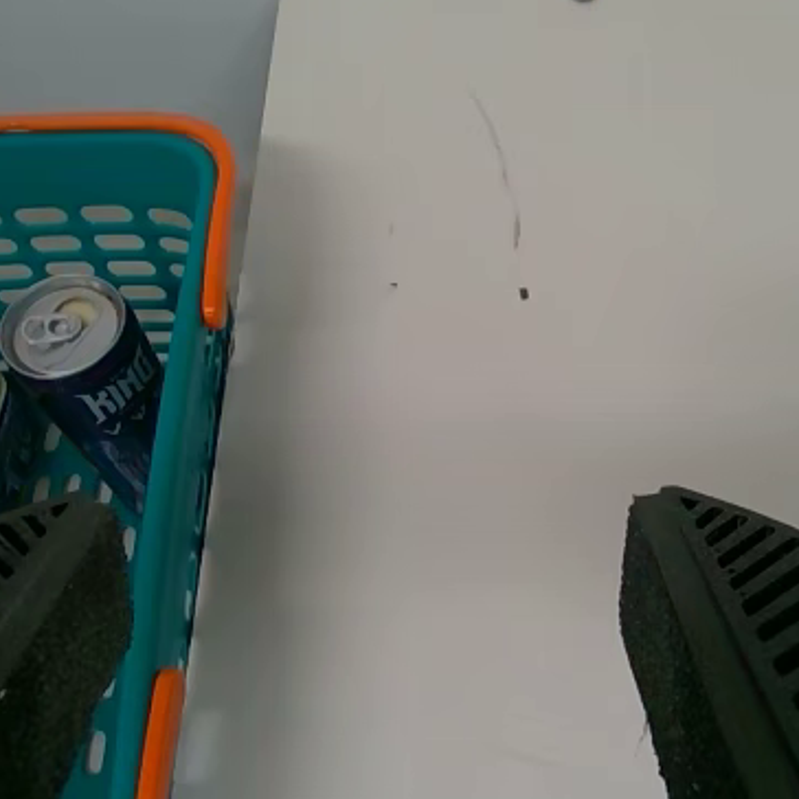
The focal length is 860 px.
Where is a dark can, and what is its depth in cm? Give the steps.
Pixel: (73, 341)
Endpoints: (56, 422), (150, 346)
Span in pixels = √((150 − 56)² + (422 − 346)²) = 121 px
Physical span ≈ 5.3 cm
Distance = focal length × physical span ÷ span in pixels = 860 × 5.3 ÷ 121 = 37.7 cm
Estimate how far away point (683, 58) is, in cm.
44.7
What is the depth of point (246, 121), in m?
0.572
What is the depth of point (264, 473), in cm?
34.7
